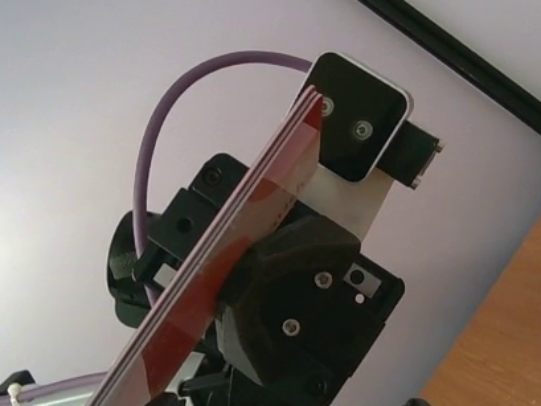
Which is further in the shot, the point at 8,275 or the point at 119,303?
the point at 8,275

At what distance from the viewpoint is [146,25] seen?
2.609 ft

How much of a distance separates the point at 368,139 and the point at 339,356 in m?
0.088

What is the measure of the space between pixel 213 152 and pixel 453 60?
0.388 metres

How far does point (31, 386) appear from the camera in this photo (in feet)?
1.296

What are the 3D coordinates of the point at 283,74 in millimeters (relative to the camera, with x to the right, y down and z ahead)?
(21, -193, 798)

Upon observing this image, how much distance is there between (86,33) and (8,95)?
0.147m

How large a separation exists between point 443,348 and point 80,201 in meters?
0.599

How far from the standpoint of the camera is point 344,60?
0.207m

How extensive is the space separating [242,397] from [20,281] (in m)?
0.591

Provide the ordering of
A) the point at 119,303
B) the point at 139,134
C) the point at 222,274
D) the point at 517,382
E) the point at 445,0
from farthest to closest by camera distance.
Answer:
the point at 139,134 → the point at 445,0 → the point at 517,382 → the point at 119,303 → the point at 222,274

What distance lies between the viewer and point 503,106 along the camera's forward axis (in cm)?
80.5

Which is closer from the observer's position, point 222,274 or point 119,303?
point 222,274

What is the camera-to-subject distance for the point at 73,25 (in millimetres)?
791

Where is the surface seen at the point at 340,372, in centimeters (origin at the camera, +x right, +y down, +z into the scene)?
(2.8, 6.7, 20.1)

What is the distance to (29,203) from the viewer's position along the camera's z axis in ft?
2.545

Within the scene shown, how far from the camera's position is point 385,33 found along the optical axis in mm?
808

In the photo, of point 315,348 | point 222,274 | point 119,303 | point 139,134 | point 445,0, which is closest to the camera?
point 222,274

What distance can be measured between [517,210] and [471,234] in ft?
0.276

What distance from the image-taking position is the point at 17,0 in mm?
789

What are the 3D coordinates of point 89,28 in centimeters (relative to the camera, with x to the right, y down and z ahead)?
(-26.8, -25.7, 79.2)

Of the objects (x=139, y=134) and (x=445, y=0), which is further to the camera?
(x=139, y=134)

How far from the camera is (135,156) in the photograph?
0.785m
